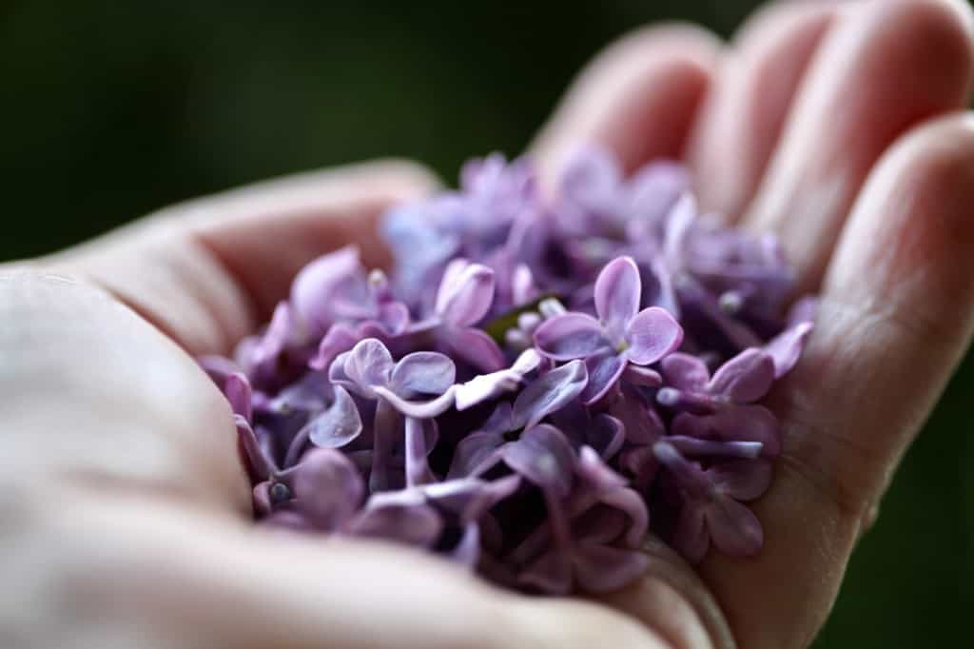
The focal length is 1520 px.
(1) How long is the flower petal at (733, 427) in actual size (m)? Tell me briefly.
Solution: About 0.011 m, I think.
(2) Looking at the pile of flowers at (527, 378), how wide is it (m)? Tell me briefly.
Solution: Maybe 0.057 m.
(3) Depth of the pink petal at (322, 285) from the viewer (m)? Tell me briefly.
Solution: 0.170 m.
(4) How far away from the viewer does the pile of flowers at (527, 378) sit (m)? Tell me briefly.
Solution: Around 0.149 m.
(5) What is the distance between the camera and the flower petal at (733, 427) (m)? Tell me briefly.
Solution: Roughly 0.152 m from the viewpoint.
